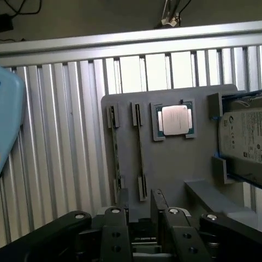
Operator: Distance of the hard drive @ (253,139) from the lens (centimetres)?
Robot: Its depth is about 24.4 centimetres.
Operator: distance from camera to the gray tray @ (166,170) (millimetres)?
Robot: That's 333 millimetres.
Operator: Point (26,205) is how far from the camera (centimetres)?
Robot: It's roughly 33.5 centimetres from the lens.
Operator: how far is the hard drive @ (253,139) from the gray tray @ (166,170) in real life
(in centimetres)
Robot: Approximately 13.2 centimetres.
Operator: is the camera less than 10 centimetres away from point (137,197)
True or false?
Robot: False.
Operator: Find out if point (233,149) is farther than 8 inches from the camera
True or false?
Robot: True.
